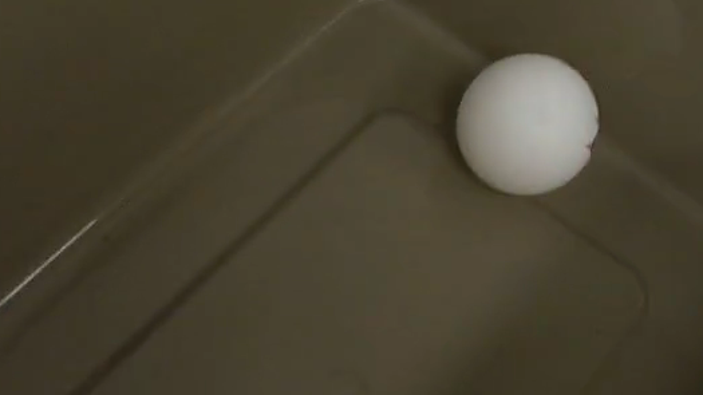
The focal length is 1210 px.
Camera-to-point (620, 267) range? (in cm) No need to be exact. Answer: Approximately 36 cm.
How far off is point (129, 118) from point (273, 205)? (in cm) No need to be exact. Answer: Approximately 5 cm.
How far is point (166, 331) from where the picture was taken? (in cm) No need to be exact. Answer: Approximately 32 cm.
